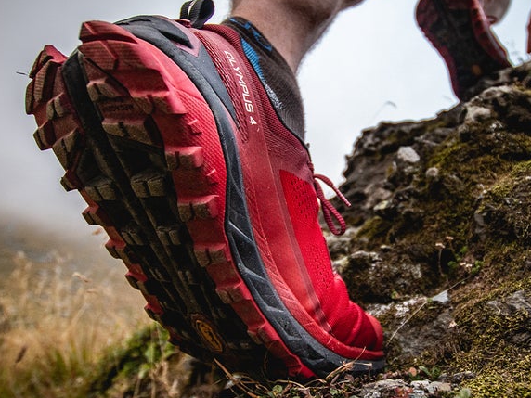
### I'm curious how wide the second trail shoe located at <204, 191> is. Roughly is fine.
13 cm.

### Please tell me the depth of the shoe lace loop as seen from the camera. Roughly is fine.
39 cm.

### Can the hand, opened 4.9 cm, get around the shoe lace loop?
Yes.

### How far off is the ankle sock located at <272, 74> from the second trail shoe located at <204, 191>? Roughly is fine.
13 cm.

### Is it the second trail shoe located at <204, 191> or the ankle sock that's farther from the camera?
The ankle sock.

